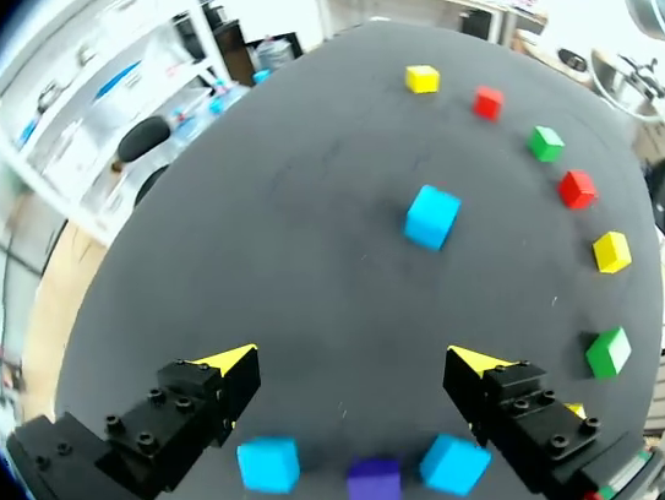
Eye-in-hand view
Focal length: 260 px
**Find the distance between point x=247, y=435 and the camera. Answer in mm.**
Maybe 144 millimeters.

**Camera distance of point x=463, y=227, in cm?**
Maybe 19.1 centimeters.

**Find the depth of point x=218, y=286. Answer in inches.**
7.9 inches.

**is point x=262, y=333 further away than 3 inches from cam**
yes

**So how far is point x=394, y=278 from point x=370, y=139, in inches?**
Close to 6.1 inches.

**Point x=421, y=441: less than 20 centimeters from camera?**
yes

